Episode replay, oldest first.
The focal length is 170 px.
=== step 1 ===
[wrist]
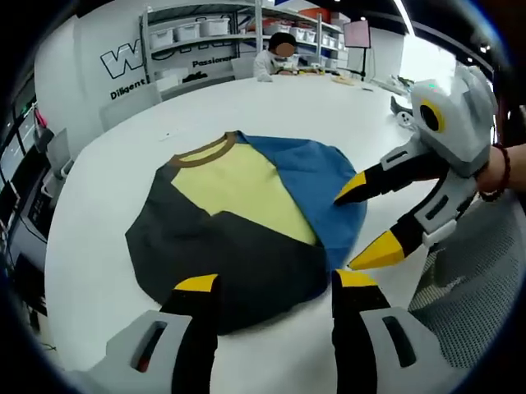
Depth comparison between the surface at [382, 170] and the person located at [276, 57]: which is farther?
The person located at [276, 57] is farther.

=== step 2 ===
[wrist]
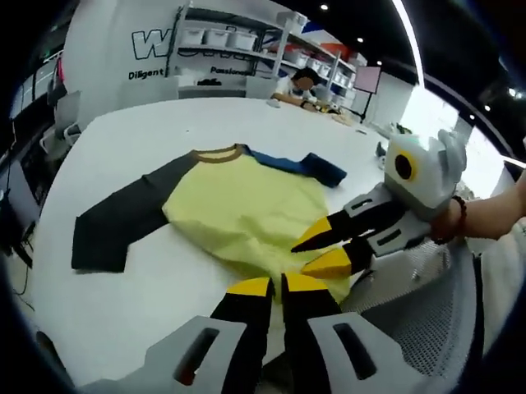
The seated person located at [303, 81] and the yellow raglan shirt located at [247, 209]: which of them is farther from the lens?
The seated person is further.

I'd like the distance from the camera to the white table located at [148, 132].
Approximately 454 mm.

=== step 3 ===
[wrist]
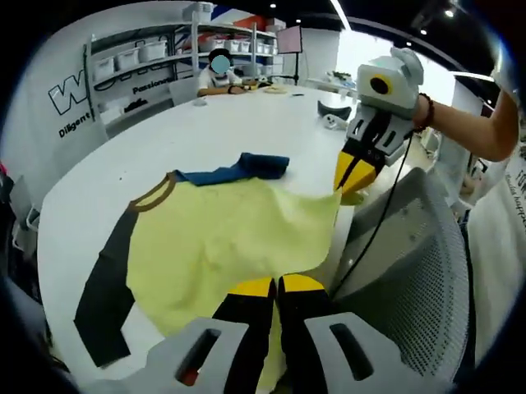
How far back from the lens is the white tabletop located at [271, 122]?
I'd estimate 669 mm.

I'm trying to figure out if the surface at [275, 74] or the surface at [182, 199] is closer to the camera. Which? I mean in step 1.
The surface at [182, 199] sits closer.

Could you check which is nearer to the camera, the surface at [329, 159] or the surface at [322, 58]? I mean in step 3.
The surface at [329, 159], by the look of it.

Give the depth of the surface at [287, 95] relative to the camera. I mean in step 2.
It's roughly 1334 mm from the lens.

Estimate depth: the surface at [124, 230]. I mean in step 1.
I'd say 194 mm.

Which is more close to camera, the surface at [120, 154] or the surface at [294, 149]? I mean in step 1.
That would be the surface at [294, 149].

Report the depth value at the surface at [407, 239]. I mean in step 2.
106 mm.

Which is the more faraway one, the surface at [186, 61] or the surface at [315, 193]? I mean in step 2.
The surface at [186, 61], by depth.

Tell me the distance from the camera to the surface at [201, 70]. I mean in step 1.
Its depth is about 2036 mm.

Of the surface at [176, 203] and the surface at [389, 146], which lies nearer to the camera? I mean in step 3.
The surface at [389, 146], I think.

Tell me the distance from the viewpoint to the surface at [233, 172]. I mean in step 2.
Maybe 367 mm.

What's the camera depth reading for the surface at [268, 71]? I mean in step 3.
Looks like 3530 mm.

